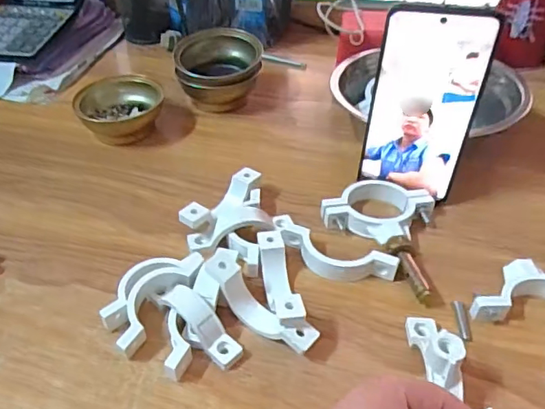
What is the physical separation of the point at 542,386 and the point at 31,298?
1.165 ft

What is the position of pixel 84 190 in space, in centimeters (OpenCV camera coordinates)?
(-18.5, -1.4, 47.1)

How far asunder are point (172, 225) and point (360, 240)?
0.529 feet

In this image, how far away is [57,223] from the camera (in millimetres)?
431

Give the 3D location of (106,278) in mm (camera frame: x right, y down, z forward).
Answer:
(-136, 61, 392)

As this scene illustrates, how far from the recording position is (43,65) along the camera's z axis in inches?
24.95

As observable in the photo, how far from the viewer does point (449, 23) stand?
1.244 ft

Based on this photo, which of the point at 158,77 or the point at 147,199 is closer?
the point at 147,199

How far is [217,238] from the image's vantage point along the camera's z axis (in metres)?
0.41

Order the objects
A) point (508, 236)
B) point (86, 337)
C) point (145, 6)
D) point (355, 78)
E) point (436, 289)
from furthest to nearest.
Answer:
point (145, 6), point (355, 78), point (508, 236), point (436, 289), point (86, 337)

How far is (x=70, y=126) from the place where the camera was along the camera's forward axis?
0.55 metres

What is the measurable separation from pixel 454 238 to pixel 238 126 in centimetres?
25.2

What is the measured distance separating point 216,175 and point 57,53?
1.111 feet

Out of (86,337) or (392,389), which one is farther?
(86,337)

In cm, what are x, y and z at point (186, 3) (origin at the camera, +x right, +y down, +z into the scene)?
(-12.0, -27.3, 68.5)

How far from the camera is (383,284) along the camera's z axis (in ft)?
1.29

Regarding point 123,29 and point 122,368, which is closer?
point 122,368

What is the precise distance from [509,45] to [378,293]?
15.70 inches

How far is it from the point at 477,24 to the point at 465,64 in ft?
0.09

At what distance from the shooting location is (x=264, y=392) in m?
0.32

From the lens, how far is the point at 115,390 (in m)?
0.32

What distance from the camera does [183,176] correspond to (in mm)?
494

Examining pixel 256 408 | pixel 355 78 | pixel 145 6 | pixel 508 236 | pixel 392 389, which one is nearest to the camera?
pixel 392 389
